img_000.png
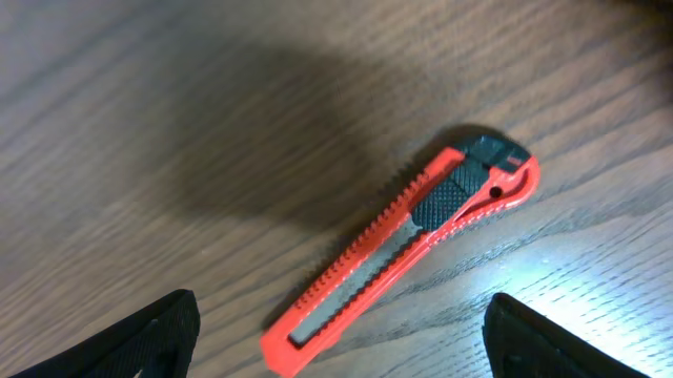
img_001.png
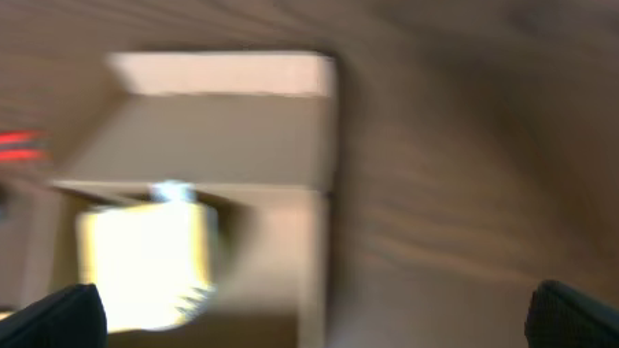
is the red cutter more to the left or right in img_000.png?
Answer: right
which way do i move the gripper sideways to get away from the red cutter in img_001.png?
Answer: right
